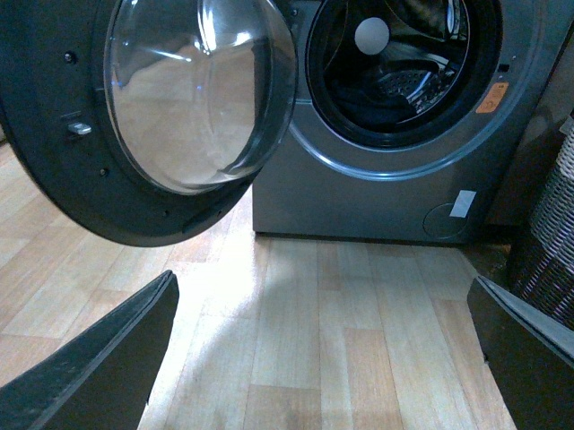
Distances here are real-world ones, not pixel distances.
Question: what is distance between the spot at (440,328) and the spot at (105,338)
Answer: 812 mm

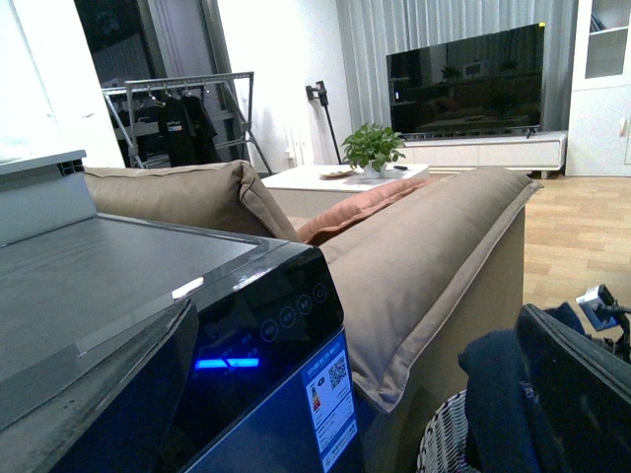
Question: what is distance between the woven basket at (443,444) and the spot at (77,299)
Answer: 694 mm

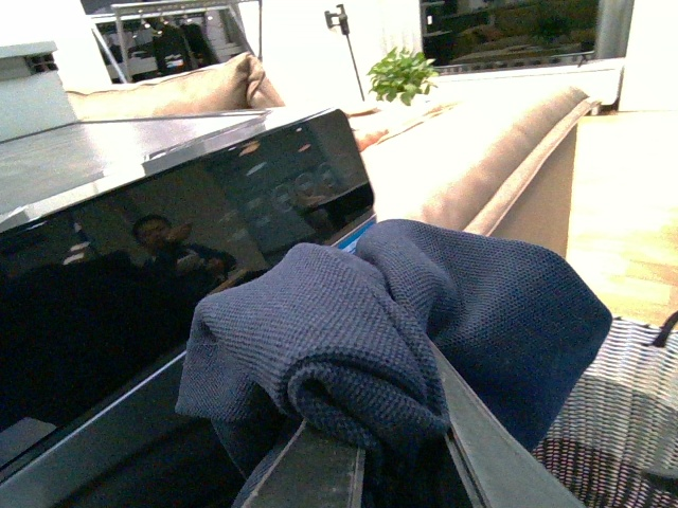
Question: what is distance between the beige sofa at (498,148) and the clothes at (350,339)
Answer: 800 mm

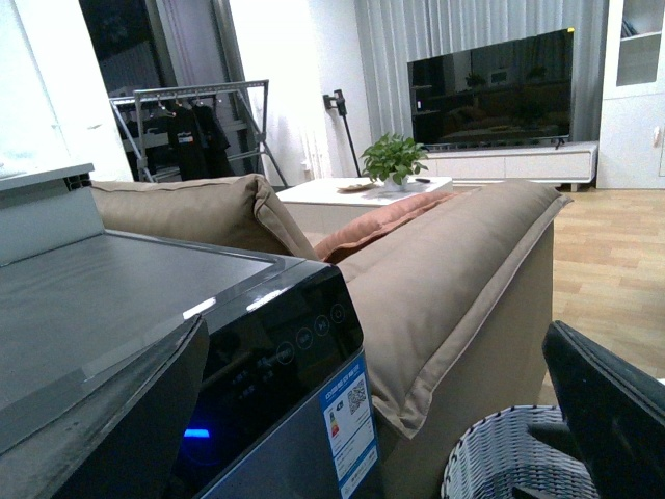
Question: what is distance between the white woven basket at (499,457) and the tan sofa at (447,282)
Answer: 408 mm

